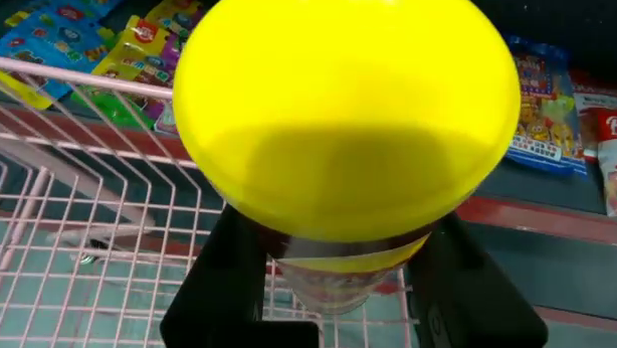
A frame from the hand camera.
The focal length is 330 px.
> How far apart are point (602,24) and point (515,17) in real space, point to point? (in centimeters) Round it.
About 13 centimeters.
> In terms of distance to the camera, which is greater: point (594,24) or point (28,146)?
Point (594,24).
> How far is point (602,24) from me, looking through this camera? (in centimeters) Round it.
About 51 centimeters.
> What depth does the camera see point (174,13) at? (in centimeters) Round it.
About 51 centimeters.
> I want to know how far point (513,36) is from the camera. (in centimeters) Round it.
About 52 centimeters.
> Need depth of point (4,23) from the camera. (in centimeters) Round it.
About 47 centimeters.
> Find the depth of point (515,17). (in centimeters) Round it.
About 51 centimeters.
